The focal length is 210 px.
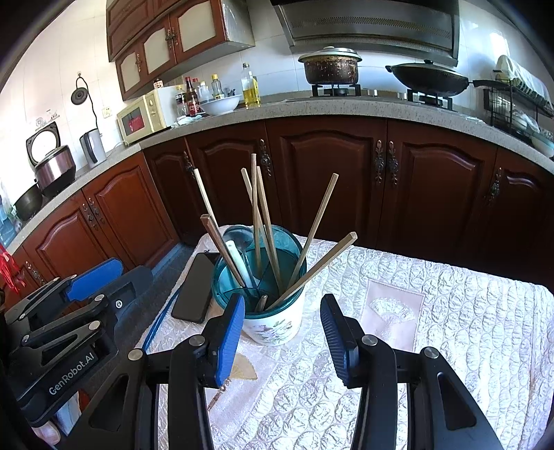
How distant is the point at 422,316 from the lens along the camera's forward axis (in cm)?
26.9

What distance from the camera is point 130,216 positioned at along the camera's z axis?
3.122 feet

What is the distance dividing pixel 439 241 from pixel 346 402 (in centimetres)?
69.5

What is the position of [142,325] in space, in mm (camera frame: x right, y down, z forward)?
(-754, 439, 946)

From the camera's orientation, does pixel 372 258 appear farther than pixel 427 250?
No

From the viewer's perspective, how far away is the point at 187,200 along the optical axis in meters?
1.038

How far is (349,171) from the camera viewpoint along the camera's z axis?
0.638 meters

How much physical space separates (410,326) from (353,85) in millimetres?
857

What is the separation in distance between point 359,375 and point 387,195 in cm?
68.5

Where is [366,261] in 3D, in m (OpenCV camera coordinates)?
(0.142, 0.026, 0.329)

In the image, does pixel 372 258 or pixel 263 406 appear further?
pixel 372 258

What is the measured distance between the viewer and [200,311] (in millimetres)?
350

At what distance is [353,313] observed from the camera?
0.308m

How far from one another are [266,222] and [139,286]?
0.183 meters

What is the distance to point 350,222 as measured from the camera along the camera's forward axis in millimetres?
762

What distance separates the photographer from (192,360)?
66 millimetres

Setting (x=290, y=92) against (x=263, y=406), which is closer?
(x=263, y=406)

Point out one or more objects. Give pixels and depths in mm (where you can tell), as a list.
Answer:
- white spoon [239,260]
- black phone [192,287]: 391 mm
- cream tablecloth [450,329]: 237 mm
- blue cable [154,329]
